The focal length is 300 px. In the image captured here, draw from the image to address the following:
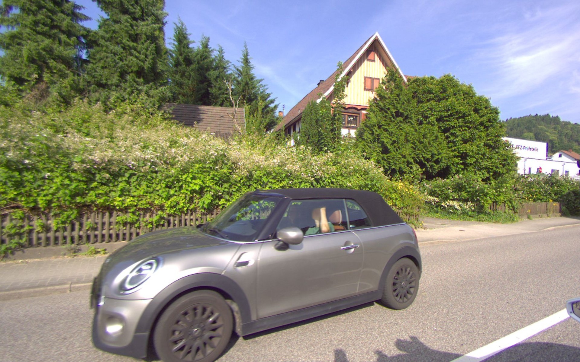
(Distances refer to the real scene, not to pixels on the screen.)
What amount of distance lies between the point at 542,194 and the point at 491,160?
11.0 feet

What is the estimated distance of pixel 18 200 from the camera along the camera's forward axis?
490 cm

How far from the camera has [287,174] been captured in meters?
7.79

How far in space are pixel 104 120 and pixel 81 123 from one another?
1009 millimetres

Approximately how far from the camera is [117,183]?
570cm

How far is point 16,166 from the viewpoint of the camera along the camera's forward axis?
16.0 feet

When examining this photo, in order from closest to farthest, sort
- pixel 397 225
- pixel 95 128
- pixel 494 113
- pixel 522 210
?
pixel 397 225 < pixel 95 128 < pixel 522 210 < pixel 494 113

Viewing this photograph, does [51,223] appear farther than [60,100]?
No

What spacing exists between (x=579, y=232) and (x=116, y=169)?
13918 mm

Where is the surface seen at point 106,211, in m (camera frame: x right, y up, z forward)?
(-3.49, -0.51, 5.59)

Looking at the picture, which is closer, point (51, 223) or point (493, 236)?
point (51, 223)

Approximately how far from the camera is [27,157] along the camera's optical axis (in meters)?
5.05

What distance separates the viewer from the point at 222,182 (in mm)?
6601

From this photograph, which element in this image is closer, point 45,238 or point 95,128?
point 45,238

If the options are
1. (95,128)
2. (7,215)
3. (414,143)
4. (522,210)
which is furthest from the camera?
(414,143)

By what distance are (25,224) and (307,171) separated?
574 cm

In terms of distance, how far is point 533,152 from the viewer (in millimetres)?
39999

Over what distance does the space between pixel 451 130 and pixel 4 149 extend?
1930 cm

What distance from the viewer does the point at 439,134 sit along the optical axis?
726 inches

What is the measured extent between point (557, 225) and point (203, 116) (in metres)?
20.3

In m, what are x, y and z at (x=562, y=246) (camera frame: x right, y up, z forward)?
(6.96, -1.56, 7.66)

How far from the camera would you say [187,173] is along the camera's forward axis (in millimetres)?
6171

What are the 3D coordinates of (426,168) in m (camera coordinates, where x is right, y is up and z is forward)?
(7.89, 0.85, 17.48)
